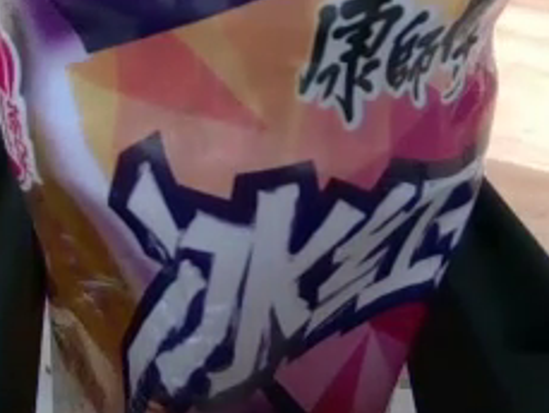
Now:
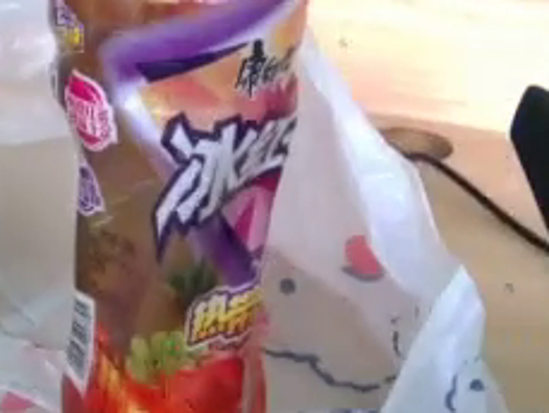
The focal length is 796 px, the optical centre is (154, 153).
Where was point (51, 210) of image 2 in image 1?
out of view
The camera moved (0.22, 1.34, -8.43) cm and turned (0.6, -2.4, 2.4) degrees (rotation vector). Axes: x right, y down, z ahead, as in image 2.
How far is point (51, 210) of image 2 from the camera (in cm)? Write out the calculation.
Match in image 1: out of view, so can't triangulate
Estimated depth ~ 35.0 cm
